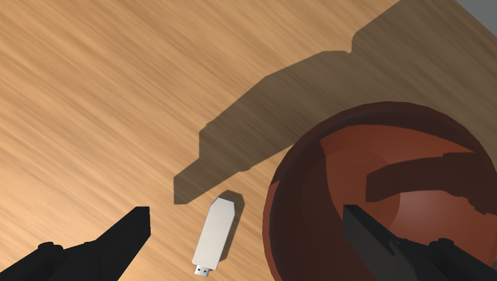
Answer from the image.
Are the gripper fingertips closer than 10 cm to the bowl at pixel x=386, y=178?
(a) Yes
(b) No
a
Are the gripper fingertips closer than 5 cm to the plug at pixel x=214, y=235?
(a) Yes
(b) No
a
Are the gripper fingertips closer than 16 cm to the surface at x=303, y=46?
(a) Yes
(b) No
a
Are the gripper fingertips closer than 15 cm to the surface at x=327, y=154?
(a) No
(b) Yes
b
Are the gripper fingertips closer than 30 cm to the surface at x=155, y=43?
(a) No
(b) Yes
b
